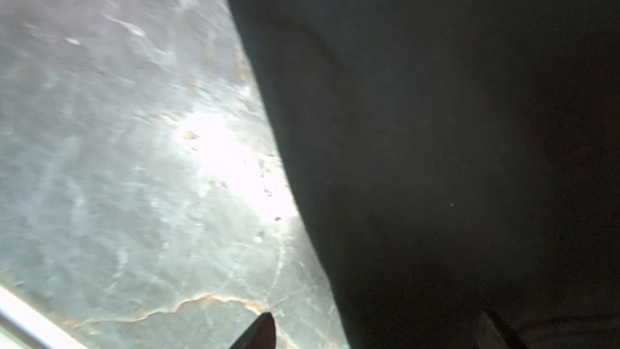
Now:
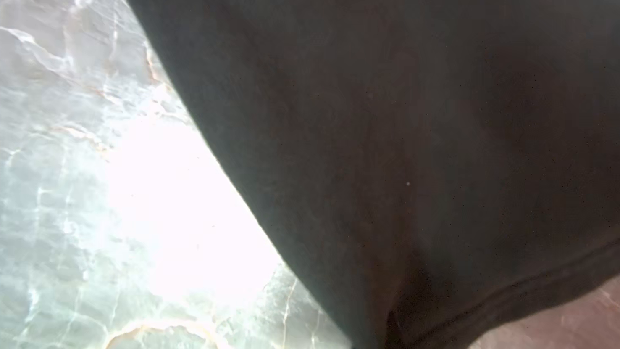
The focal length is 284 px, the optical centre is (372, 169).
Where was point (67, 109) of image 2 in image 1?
[164, 98]
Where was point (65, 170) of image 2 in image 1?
[157, 153]
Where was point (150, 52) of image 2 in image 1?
[240, 55]
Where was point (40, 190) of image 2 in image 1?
[136, 167]
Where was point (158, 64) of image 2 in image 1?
[247, 67]
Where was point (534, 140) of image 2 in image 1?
[596, 179]
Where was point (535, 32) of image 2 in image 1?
[615, 71]
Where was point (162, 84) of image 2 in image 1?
[248, 85]
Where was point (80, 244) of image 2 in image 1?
[164, 218]
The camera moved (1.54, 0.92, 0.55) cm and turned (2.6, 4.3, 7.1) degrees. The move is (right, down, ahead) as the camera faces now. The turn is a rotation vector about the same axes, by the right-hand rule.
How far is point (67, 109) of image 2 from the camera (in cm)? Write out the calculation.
In image 1: (164, 98)
Lens distortion: small
Corrected for the turn = (164, 98) rotated by (-2.6, -4.3, -7.1) degrees = (124, 136)
Parallax in x = 124 − 67 = 57 px
Pixels from centre = 124 − 372 = -248 px
Depth = (focal length × move right − pixels from centre × move ahead) / parallax = (284 × 1.54 − (-248) × 0.55) / 57 = (437.36 − (-136.4)) / 57 = 573.76 / 57 = 10.1 cm
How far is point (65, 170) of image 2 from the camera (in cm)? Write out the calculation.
In image 1: (157, 153)
Lens distortion: small
Corrected for the turn = (157, 153) rotated by (-2.6, -4.3, -7.1) degrees = (122, 195)
Parallax in x = 122 − 65 = 57 px
Pixels from centre = 122 − 372 = -250 px
Depth = (focal length × move right − pixels from centre × move ahead) / parallax = (284 × 1.54 − (-250) × 0.55) / 57 = (437.36 − (-137.5)) / 57 = 574.86 / 57 = 10.1 cm
